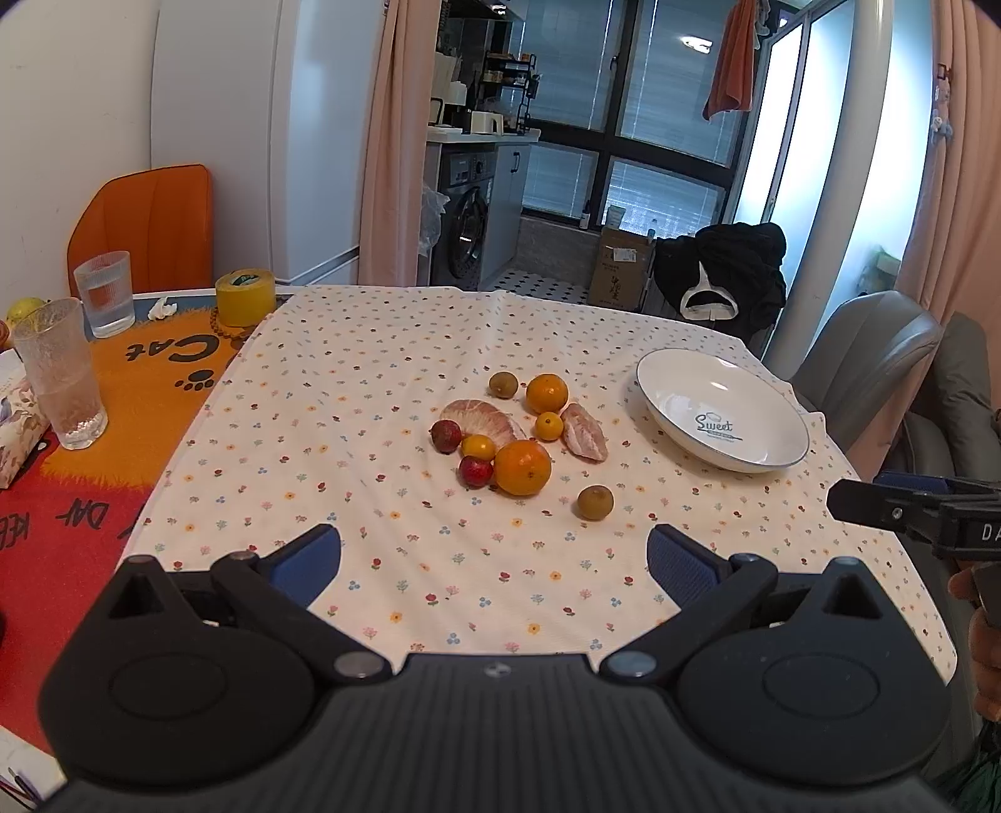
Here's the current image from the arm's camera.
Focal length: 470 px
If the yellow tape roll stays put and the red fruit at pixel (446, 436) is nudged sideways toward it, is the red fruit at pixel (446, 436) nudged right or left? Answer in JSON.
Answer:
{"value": "left"}
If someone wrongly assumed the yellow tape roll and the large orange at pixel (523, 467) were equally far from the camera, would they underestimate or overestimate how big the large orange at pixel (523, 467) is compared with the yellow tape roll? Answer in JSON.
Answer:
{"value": "overestimate"}
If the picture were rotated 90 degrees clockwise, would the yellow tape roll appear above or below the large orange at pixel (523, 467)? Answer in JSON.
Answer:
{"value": "above"}
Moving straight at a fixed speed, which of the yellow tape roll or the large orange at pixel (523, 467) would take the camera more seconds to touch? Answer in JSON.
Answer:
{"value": "the yellow tape roll"}
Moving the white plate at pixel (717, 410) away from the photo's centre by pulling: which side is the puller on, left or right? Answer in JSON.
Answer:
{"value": "right"}
